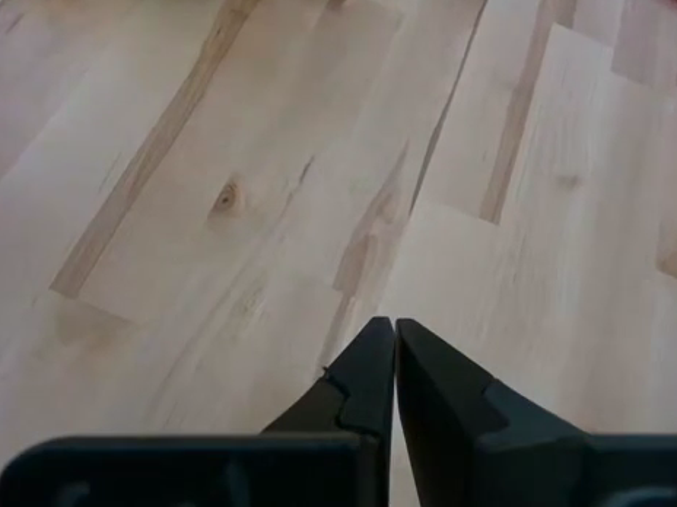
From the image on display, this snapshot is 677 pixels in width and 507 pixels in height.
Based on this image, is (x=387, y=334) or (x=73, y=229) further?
(x=73, y=229)

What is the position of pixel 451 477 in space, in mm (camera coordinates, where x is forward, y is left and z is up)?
(65, -16, -31)

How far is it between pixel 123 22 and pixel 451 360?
254 mm

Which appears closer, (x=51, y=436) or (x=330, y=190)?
(x=51, y=436)

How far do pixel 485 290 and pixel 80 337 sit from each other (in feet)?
0.582

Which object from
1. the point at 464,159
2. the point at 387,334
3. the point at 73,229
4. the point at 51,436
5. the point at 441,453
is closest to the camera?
the point at 441,453

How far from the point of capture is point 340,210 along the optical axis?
22.8 centimetres

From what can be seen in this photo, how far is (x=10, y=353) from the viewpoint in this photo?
0.613 feet

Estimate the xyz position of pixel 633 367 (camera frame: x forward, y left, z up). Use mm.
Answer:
(220, -141, -55)

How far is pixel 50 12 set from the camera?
244 mm

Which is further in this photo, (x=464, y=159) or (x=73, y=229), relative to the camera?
(x=464, y=159)

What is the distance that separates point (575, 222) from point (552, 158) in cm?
3.9

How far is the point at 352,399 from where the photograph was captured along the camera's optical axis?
0.067 metres

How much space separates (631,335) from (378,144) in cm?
15.7

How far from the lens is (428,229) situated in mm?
231

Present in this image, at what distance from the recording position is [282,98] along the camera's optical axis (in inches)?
9.65

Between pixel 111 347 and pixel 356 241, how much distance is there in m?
0.114

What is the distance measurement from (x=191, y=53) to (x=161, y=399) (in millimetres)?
173

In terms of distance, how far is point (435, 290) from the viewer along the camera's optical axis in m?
0.220

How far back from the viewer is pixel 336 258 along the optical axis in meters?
0.219

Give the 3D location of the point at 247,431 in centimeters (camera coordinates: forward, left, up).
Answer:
(18.8, 3.6, -7.1)

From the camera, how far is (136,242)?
209 millimetres

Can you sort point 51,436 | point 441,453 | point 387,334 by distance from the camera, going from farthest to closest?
point 51,436, point 387,334, point 441,453
